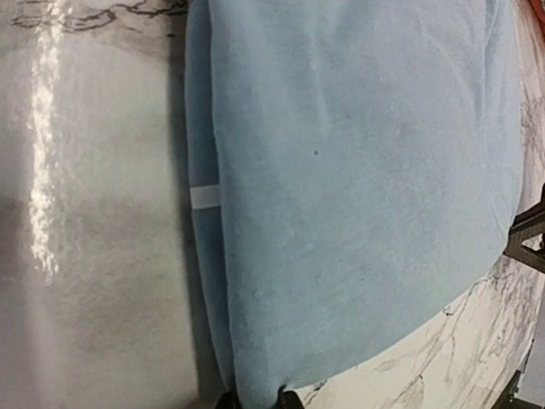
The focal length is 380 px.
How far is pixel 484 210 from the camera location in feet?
0.63

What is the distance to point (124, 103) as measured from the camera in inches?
2.82

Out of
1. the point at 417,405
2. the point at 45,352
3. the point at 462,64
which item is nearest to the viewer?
the point at 45,352

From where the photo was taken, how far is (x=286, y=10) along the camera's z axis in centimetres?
8.9

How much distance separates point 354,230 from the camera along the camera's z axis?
11.5cm

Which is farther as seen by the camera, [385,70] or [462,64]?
[462,64]

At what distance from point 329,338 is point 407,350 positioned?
7.7 centimetres

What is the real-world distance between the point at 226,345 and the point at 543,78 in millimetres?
492

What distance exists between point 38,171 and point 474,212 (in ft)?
0.63

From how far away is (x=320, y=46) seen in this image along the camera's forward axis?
10.0 centimetres

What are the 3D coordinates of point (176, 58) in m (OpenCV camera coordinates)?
(-0.021, -0.032, 0.078)

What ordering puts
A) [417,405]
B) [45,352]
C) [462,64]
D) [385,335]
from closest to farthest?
[45,352], [385,335], [462,64], [417,405]

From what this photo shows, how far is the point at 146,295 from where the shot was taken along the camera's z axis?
7.9 cm

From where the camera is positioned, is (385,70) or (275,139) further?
(385,70)

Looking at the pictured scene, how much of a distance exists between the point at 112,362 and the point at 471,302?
229 millimetres

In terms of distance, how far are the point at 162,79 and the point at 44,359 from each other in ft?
0.21

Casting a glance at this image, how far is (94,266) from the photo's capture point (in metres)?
0.07

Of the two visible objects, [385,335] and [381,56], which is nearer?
[381,56]

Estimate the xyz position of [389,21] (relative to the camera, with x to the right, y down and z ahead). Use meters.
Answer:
(0.041, -0.064, 0.120)

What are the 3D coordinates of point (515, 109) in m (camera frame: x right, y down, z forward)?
(0.181, -0.070, 0.238)

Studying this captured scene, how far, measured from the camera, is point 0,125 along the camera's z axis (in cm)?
5.6

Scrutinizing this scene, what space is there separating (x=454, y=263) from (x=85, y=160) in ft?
0.54

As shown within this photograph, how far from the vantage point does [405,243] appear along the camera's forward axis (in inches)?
5.34
